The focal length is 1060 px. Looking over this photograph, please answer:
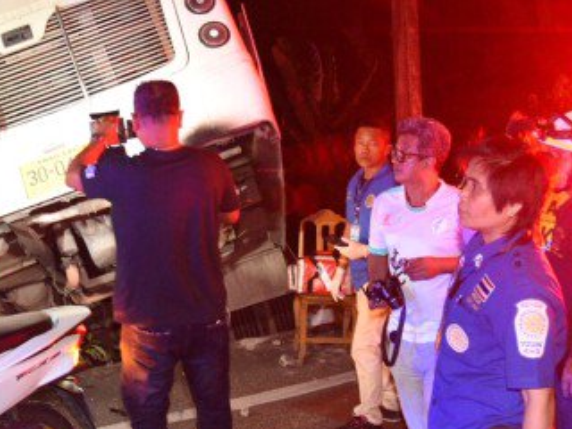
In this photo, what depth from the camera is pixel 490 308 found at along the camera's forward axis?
3.11m

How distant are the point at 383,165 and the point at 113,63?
6.33 feet

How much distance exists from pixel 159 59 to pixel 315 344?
2325 mm

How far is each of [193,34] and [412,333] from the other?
8.97 ft

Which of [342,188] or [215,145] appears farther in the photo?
[342,188]

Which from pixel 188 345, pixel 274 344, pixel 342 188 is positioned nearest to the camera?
pixel 188 345

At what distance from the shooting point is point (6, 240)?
6756 mm

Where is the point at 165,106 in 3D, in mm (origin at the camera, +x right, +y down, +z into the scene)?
(-501, -451, 4393)

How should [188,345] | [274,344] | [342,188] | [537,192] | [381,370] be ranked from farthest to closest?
1. [342,188]
2. [274,344]
3. [381,370]
4. [188,345]
5. [537,192]

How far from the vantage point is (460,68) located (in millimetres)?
22480

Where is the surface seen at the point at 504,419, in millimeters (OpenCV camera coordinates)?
(605, 573, 3116)

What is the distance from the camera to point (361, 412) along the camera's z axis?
229 inches

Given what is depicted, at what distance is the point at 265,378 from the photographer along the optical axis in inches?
274

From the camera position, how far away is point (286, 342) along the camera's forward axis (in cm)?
770

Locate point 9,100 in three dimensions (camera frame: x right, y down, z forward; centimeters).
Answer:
(-173, -71, 648)

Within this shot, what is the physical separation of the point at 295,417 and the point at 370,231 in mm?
1657

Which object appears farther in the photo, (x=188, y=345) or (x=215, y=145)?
(x=215, y=145)

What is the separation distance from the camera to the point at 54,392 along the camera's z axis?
15.4ft

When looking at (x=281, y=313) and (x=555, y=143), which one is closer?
(x=555, y=143)

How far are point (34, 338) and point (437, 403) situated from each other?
1.95 m

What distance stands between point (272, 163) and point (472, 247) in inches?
138

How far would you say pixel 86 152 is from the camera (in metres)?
4.56

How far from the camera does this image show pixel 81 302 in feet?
22.6
